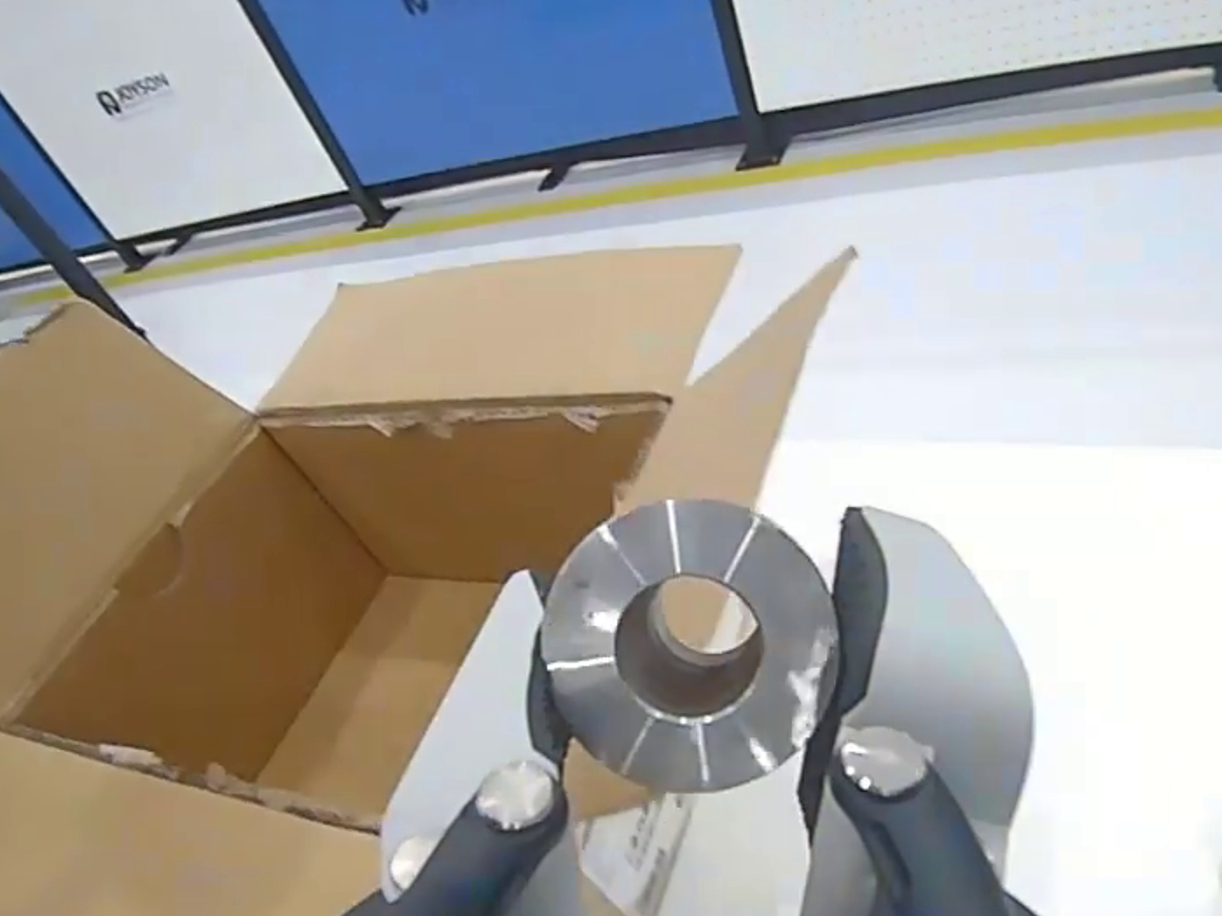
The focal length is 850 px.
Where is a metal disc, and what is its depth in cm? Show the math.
Position in the image: (668, 712)
Edge pixels: (652, 790), (719, 502)
Apparent size = √((719 - 652)² + (790 - 502)²) = 296 px
True size ≈ 3.7 cm
Depth = focal length · true size / apparent size = 850 · 3.7 / 296 = 10.6 cm
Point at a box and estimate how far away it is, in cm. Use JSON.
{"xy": [210, 621], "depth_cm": 50.4}
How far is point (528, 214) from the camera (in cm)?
264.4
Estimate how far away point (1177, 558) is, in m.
0.44
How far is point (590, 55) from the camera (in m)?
2.42
